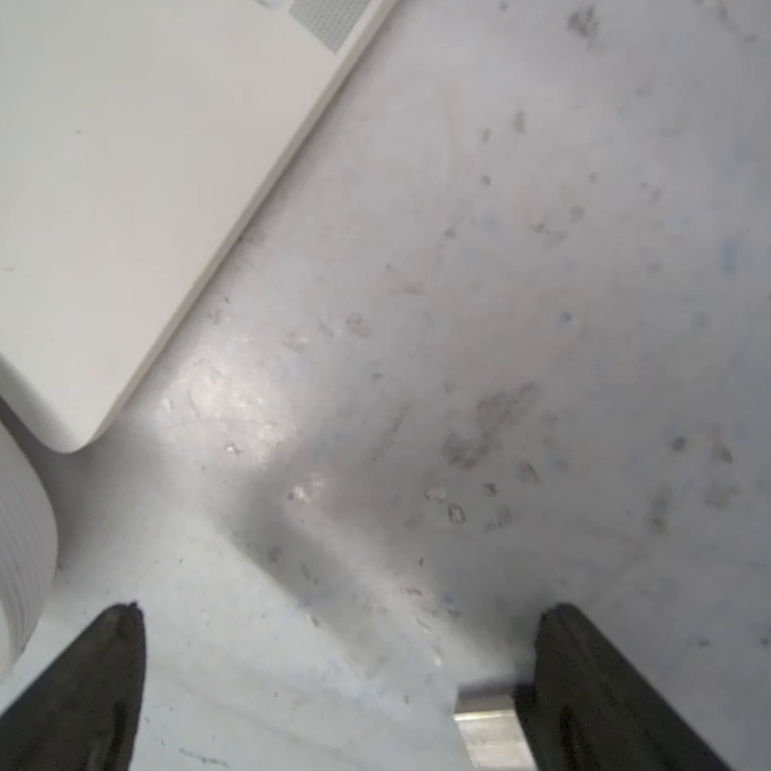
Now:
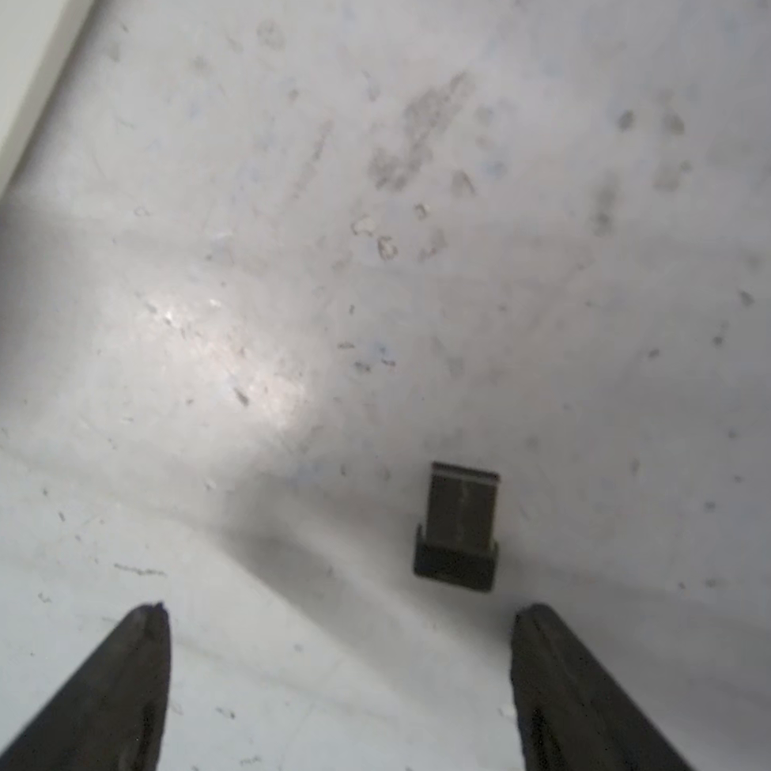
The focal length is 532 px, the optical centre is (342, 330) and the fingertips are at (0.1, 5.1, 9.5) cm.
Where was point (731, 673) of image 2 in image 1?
out of view
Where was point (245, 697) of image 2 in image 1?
out of view
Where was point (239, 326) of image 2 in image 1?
[315, 558]
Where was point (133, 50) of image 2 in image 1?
[232, 318]
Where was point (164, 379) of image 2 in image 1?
[240, 593]
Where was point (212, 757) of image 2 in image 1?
out of view
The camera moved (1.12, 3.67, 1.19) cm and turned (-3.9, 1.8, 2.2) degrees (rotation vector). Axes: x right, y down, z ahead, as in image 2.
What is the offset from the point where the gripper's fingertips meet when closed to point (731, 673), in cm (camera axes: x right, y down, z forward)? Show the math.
Same point in image 1: out of view, so can't triangulate
Depth by eye ≈ 8.9 cm
Right of the camera ≈ 6.5 cm
Down from the camera ≈ 5.3 cm
From the fingertips = (right, down, depth) − fingertips = (6.5, 5.3, 8.9) − (0.1, 5.1, 9.5) = (6.4, 0.2, -0.6) cm
Between the fingers? no
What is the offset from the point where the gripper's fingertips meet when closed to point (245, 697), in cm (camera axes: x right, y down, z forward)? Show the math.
Same point in image 1: out of view, so can't triangulate
Depth by eye ≈ 11.9 cm
Right of the camera ≈ -2.2 cm
Down from the camera ≈ 7.6 cm
From the fingertips = (right, down, depth) − fingertips = (-2.2, 7.6, 11.9) − (0.1, 5.1, 9.5) = (-2.3, 2.5, 2.4) cm
Between the fingers? no
